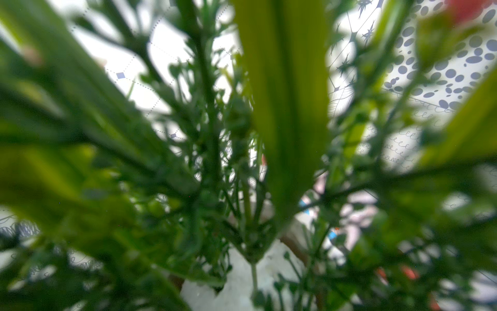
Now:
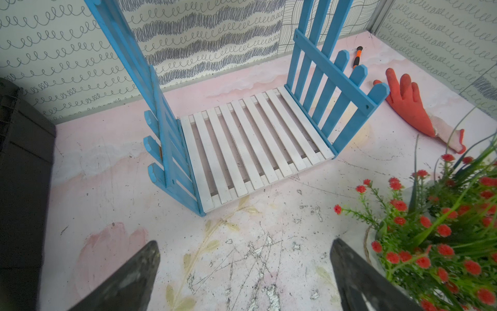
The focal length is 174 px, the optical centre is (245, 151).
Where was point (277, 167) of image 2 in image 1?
out of view
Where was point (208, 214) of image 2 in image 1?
out of view
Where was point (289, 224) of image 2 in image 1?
out of view
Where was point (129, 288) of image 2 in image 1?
on the gripper
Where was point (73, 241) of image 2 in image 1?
out of view
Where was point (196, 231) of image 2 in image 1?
out of view
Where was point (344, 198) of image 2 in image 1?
out of view
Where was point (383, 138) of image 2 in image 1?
out of view
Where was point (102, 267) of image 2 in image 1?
out of view
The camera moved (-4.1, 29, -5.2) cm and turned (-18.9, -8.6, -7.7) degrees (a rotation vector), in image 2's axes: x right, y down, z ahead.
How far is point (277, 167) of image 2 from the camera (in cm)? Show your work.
Same point in image 1: out of view, so can't triangulate
Estimated depth ≈ 34.4 cm
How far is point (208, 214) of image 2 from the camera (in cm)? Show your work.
Same point in image 1: out of view, so can't triangulate
Estimated depth ≈ 30.9 cm
